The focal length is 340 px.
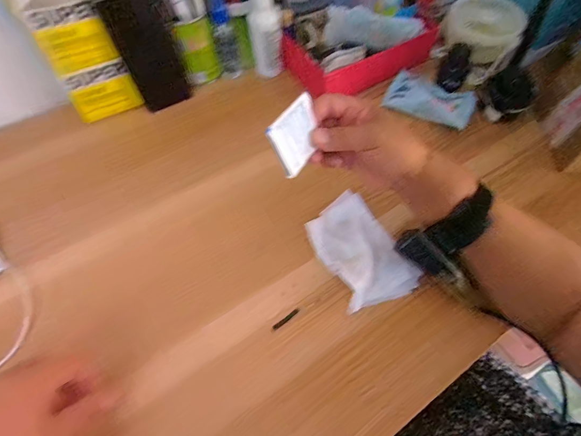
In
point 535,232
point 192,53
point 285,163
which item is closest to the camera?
point 285,163

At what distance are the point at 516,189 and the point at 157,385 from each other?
2.773ft

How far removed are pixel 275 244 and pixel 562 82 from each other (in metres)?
0.51

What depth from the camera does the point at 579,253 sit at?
0.30 meters

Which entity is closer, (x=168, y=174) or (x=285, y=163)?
(x=285, y=163)

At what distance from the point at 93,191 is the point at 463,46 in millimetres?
611

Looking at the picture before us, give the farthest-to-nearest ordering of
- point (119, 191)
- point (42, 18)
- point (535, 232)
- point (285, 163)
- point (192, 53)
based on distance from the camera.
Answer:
point (119, 191) > point (192, 53) > point (42, 18) > point (535, 232) > point (285, 163)

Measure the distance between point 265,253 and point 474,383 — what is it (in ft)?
1.19

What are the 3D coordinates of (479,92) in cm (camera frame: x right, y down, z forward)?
(28.7, -18.9, 48.5)

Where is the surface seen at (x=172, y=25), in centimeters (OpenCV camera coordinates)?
(-15.6, -25.9, 47.2)

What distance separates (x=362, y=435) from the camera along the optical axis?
1.105ft

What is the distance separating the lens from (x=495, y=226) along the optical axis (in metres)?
0.33

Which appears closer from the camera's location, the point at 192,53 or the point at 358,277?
the point at 358,277

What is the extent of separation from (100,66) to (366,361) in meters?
0.49

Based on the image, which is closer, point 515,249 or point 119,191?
point 515,249

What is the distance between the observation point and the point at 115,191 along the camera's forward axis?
0.57 m

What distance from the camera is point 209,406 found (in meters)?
0.34

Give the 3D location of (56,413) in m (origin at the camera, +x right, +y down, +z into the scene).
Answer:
(-0.185, 0.157, 0.289)

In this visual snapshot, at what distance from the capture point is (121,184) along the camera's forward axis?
573 mm

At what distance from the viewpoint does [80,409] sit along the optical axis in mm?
298

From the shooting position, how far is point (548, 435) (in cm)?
24.1

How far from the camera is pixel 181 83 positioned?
0.53 meters

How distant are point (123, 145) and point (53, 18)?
194 millimetres
